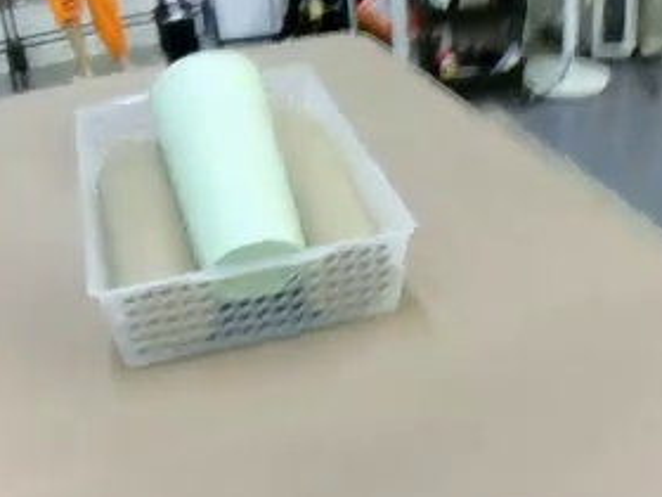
Estimate the camera's range to the basket near (251, 308). Answer in millimetres. Roughly is fine.
Answer: Somewhere near 549 mm.
How far into the scene is the spot at (150, 192), counting from the camera? Answer in millimetres. Roughly is fine.
Answer: Its depth is about 611 mm.
At what distance from the camera does the spot at (336, 3) appear? Answer in millimetres. Roughly is fine.
Answer: Around 3909 mm.
Figure out whether the spot at (552, 434) or the spot at (578, 119) is nearer the camera.
Answer: The spot at (552, 434) sits closer.
What is the true 3D distance from the basket near (251, 308) to the spot at (150, 192)? Answer in millimetres. Roughly is fine.
Answer: Just about 129 mm.
Can you tell how far the spot at (639, 3) is from the camera? Answer in millimetres. Roughly is fine.
Answer: Around 3484 mm.
Out of the spot at (41, 102) and the spot at (72, 197), which is closer in?
Answer: It looks like the spot at (72, 197) is nearer.
Next, the distance between the spot at (72, 197) and the spot at (41, 102). Answer in millimetres. Roughly is fine.
Answer: That's roughly 315 mm.
